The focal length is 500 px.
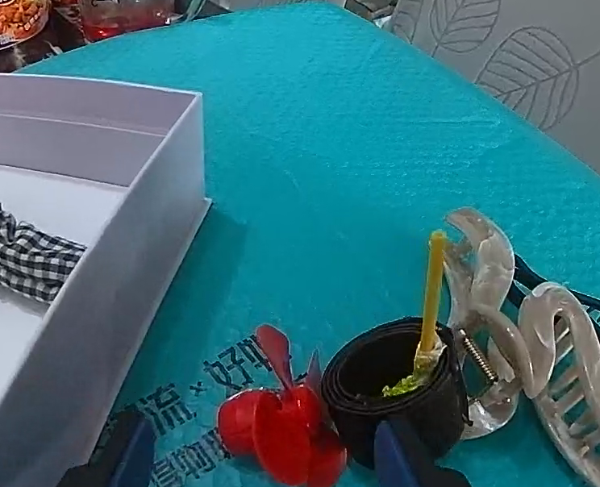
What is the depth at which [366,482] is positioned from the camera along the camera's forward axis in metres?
0.14

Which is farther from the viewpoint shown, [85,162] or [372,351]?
[85,162]

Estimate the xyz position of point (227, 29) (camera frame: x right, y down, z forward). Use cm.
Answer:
(-4.8, -15.3, 32.7)

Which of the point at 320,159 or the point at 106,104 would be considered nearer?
the point at 106,104

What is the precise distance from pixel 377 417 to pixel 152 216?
0.309 feet

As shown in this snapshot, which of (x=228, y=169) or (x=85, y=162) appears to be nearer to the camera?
(x=85, y=162)

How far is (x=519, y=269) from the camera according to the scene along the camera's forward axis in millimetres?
195

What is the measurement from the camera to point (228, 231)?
21.0cm

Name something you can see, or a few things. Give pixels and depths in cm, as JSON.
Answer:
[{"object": "red clip", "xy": [282, 434], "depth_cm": 12.3}]

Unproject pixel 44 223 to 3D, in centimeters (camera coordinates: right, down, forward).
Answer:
(-11.2, -1.1, 19.8)

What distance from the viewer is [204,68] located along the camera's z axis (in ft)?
0.97

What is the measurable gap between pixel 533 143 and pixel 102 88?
0.24 m

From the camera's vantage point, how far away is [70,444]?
121 millimetres

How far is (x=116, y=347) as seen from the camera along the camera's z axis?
146 mm

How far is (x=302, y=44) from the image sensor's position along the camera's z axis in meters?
0.32

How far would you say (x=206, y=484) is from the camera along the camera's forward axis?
0.441 feet

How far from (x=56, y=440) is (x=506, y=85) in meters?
0.44

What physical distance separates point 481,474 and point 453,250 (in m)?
0.09
